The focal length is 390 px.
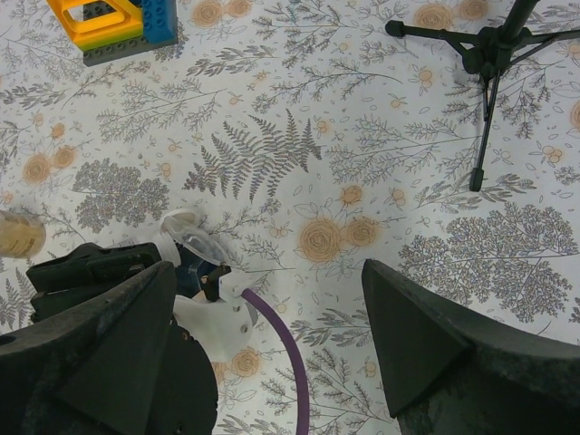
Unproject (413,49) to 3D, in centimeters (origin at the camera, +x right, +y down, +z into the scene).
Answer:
(13.1, -17.8, 42.2)

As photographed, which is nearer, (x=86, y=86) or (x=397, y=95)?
(x=397, y=95)

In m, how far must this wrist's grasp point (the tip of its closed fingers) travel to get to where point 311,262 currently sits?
0.249

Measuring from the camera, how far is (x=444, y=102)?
405mm

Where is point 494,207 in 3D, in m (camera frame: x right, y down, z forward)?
(0.191, -0.010, 0.376)

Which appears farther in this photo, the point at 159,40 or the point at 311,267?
the point at 159,40

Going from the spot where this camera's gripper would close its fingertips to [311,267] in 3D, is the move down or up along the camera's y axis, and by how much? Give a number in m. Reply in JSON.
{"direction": "down", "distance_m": 0.030}

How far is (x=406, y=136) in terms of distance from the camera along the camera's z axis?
0.404 metres

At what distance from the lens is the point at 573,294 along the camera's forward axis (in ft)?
1.149

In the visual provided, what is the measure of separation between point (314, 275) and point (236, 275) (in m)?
0.133

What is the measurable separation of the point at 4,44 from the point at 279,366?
57.1 cm

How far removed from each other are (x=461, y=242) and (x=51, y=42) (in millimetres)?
568

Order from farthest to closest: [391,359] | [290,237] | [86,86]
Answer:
1. [86,86]
2. [290,237]
3. [391,359]

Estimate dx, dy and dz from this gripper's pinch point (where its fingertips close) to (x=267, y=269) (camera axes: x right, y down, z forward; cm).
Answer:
(-1.5, 3.3, 25.1)

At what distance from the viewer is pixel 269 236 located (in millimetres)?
407

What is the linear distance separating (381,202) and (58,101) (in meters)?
0.423

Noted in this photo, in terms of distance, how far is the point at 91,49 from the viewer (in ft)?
1.591

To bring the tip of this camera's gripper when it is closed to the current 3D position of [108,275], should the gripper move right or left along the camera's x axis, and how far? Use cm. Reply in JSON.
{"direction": "left", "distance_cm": 12.1}

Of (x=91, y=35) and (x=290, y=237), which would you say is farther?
(x=91, y=35)

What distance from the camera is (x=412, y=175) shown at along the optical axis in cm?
39.5

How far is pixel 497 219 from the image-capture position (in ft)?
1.225

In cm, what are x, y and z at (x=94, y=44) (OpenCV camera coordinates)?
(-24.5, -21.7, 47.9)

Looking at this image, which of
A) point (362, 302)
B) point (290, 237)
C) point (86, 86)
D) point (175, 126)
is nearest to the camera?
point (362, 302)

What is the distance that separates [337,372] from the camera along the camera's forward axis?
14.52 inches

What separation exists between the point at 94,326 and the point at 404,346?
78 millimetres

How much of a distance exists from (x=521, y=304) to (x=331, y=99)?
0.270 metres

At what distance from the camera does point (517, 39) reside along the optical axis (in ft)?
1.096
